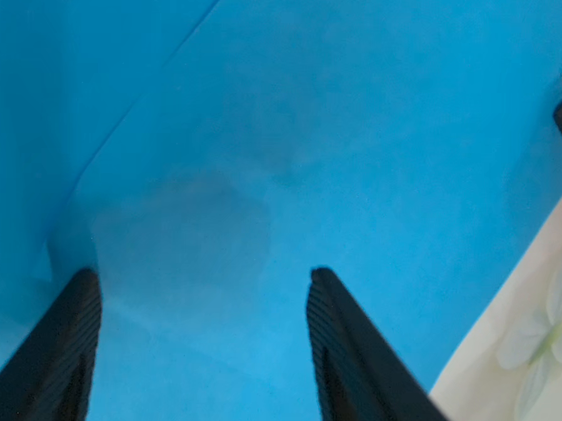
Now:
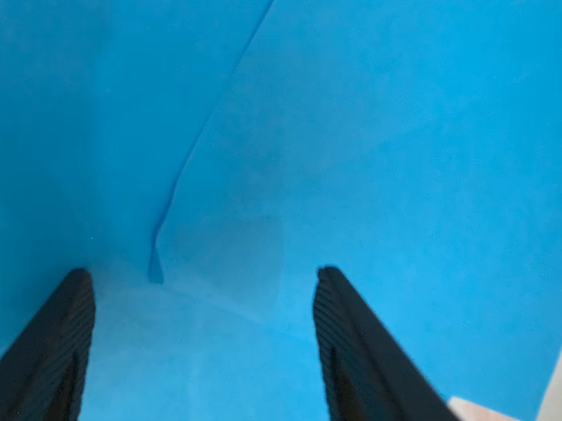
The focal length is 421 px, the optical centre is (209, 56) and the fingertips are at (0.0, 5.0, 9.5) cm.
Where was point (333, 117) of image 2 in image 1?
[267, 119]
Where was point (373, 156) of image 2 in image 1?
[301, 172]
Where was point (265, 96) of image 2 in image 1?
[204, 90]
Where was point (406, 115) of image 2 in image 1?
[343, 130]
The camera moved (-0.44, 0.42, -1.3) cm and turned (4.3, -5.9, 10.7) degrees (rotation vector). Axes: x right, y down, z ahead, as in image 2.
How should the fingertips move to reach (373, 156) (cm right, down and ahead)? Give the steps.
Same point in image 1: (301, 172)
Lens distortion: small
Without the rotation = (301, 172) rotated by (-4.3, 5.9, -10.7) degrees = (374, 186)
Parallax in y = 186 - 156 = 30 px
Pixels from centre = 186 - 56 = 130 px
Depth = (focal length × move down - pixels from centre × move ahead) / parallax = (421 × 0.42 - 130 × (-1.3)) / 30 = (176.82 - (-169)) / 30 = 345.82 / 30 = 11.5 cm
Right of the camera = (x - centre x) × depth / focal length = (373 - 209) × 11.5 / 421 = 4.5 cm
Down from the camera = (y - centre y) × depth / focal length = (156 - 56) × 11.5 / 421 = 2.7 cm
From the fingertips = (right, down, depth) - fingertips = (4.5, 2.7, 11.5) - (0.0, 5.0, 9.5) = (4.5, -2.3, 2.0) cm
Would the fingertips close on that exact spot? no
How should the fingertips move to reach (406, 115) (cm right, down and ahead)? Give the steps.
Same point in image 1: (343, 130)
Lens distortion: small, but non-square pixels can throw off triangulation
Depth ≈ 12.1 cm
Right of the camera = (x - centre x) × depth / focal length = (406 - 209) × 12.1 / 421 = 5.7 cm
Down from the camera = (y - centre y) × depth / focal length = (115 - 56) × 12.1 / 421 = 1.7 cm
From the fingertips = (right, down, depth) - fingertips = (5.7, 1.7, 12.1) - (0.0, 5.0, 9.5) = (5.7, -3.3, 2.6) cm
Would the fingertips close on that exact spot? no
